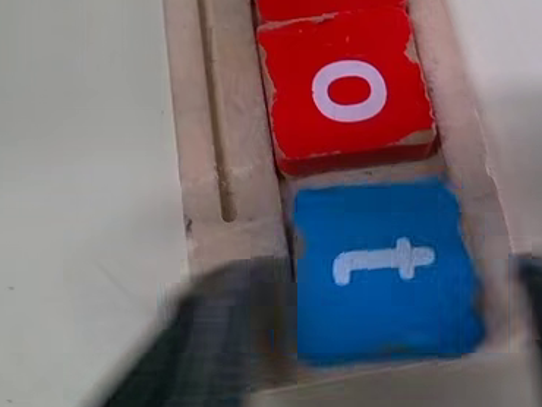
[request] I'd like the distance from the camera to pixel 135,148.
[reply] Approximately 4.9 inches.
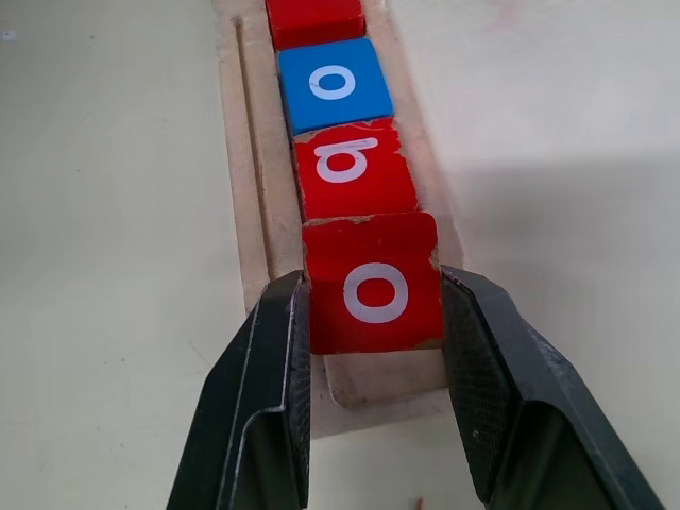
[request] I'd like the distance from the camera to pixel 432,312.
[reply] Approximately 3.7 inches.
